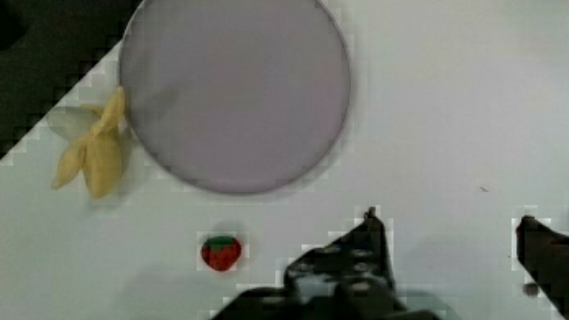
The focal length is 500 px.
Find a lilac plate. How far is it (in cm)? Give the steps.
Location: (235, 77)
Edges: (120, 77), (350, 77)
Apparent size = 350 - 120 = 230 px
Actual size: about 23.8 cm
Distance = focal length * actual size / apparent size = 500 * 23.8 / 230 = 51.7 cm
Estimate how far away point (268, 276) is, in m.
0.542
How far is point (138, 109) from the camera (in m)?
0.533
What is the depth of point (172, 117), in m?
0.537
